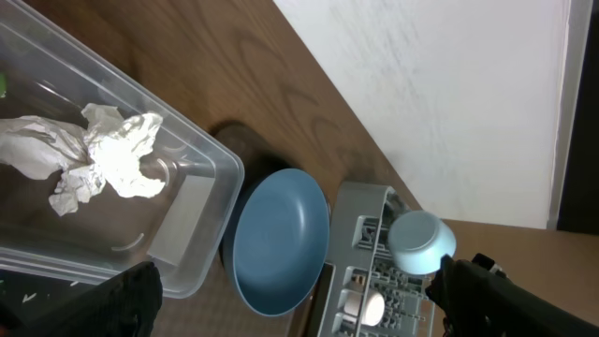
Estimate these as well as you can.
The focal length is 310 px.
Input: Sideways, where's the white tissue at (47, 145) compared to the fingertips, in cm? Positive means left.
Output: 18.7
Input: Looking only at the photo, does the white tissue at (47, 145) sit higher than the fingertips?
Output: yes
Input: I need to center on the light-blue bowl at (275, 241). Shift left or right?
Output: left
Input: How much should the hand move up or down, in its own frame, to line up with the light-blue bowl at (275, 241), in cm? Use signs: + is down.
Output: 23.7
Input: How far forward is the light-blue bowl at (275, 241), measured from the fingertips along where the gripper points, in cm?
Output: 30.4
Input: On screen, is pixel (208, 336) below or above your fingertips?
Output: below
